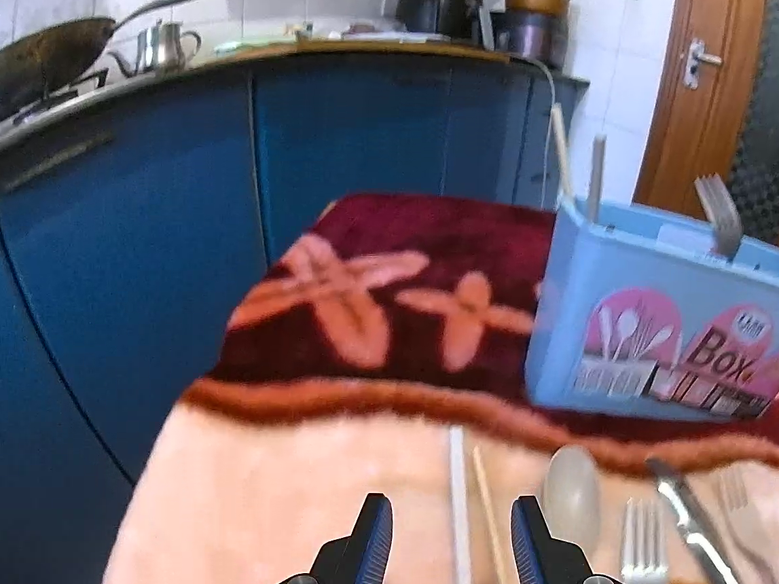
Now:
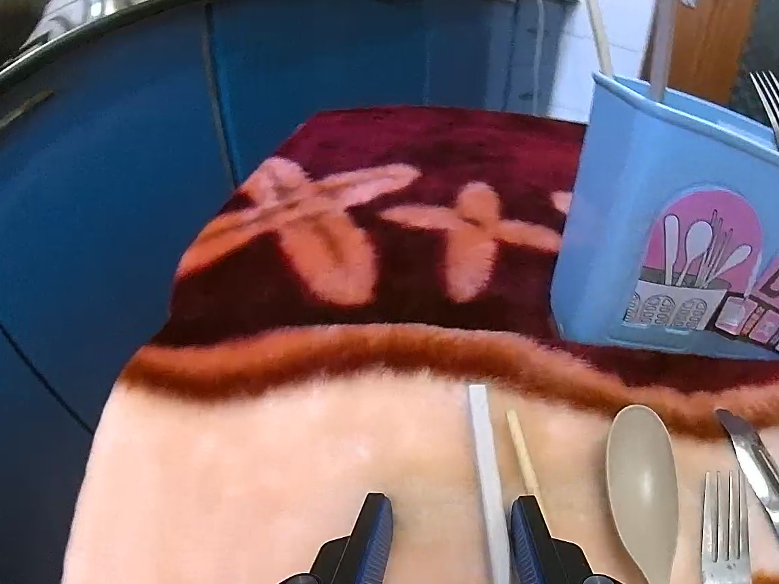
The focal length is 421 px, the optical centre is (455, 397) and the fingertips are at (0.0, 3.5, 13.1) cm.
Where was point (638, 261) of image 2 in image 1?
[581, 343]
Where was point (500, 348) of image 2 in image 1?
[477, 404]
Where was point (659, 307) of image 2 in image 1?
[601, 377]
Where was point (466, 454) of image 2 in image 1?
[444, 477]
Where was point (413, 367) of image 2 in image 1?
[412, 413]
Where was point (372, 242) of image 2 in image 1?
[387, 319]
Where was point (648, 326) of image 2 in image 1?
[594, 392]
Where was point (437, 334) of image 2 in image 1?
[431, 391]
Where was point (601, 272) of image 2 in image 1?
[556, 351]
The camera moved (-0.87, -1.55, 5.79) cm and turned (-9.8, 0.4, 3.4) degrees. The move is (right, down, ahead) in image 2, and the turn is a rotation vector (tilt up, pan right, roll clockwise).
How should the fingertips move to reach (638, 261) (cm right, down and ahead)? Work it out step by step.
Same point in image 1: (581, 343)
Lens distortion: too large to triangulate
Estimated depth ≈ 14.3 cm
Right of the camera ≈ 7.0 cm
Down from the camera ≈ -5.2 cm
Offset = (right, down, depth) − fingertips = (7.0, -5.2, 14.3) − (0.0, 3.5, 13.1) = (7.0, -8.7, 1.2) cm
If I closed now, would that point be between the fingertips? no
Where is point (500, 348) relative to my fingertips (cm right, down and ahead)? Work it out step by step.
Same point in image 1: (477, 404)
Lens distortion: small
Without the rotation = (477, 404) rotated by (9.8, -0.4, -3.4) degrees = (473, 330)
Parallax in x = 473 − 500 = -27 px
Pixels from centre = 473 − 455 = 18 px
Depth = (focal length × move right − pixels from centre × move ahead) / parallax = (421 × (-0.87) − 18 × 5.79) / (-27) = (-366.27 − 104.22) / (-27) = -470.49 / (-27) = 17.4 cm
Right of the camera = (x − centre x) × depth / focal length = (500 − 455) × 17.4 / 421 = 1.9 cm
Down from the camera = (y − centre y) × depth / focal length = (348 − 397) × 17.4 / 421 = -2.0 cm
Offset = (right, down, depth) − fingertips = (1.9, -2.0, 17.4) − (0.0, 3.5, 13.1) = (1.9, -5.5, 4.3) cm
If I closed now, would that point be between the fingertips? no
